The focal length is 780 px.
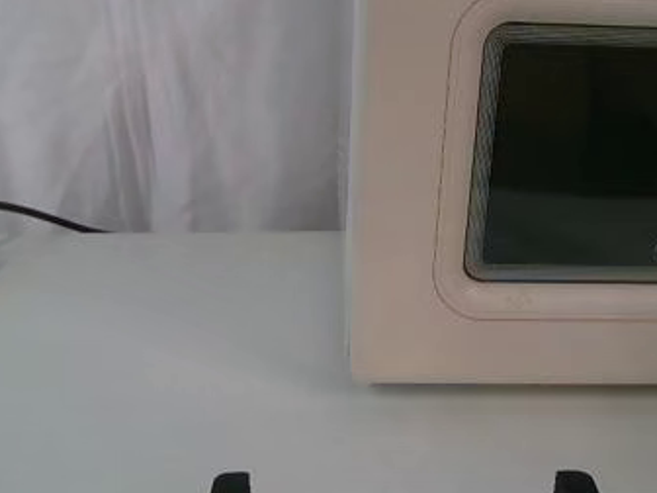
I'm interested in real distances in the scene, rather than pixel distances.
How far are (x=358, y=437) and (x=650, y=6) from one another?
9.38 inches

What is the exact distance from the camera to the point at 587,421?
390 mm

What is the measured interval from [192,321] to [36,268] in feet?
0.483

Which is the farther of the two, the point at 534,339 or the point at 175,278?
the point at 175,278

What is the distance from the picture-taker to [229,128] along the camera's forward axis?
662 mm

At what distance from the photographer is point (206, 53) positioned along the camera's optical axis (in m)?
0.638

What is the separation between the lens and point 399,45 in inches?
12.96

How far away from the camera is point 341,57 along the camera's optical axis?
64.1cm

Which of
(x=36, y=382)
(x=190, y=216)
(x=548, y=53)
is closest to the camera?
(x=548, y=53)

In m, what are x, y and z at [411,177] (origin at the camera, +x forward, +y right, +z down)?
(0.354, 0.038, -0.032)

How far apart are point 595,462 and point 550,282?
87 millimetres

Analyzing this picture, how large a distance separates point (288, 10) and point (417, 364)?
35.3cm

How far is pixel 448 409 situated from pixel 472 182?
121 millimetres

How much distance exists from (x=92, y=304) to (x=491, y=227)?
27.7 cm

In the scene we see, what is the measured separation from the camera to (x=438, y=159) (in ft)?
1.152

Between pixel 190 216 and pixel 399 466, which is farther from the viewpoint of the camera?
pixel 190 216

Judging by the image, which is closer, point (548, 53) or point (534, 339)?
point (548, 53)

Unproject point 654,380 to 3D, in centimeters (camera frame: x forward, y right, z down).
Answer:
(39.9, 17.0, 7.0)

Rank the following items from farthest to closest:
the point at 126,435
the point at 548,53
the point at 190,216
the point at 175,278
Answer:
the point at 190,216, the point at 175,278, the point at 126,435, the point at 548,53

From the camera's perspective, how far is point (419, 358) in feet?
1.286

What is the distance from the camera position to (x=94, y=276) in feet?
1.813

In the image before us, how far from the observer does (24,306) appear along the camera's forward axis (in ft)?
1.675

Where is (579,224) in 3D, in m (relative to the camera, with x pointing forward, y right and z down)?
(0.370, 0.122, -0.011)
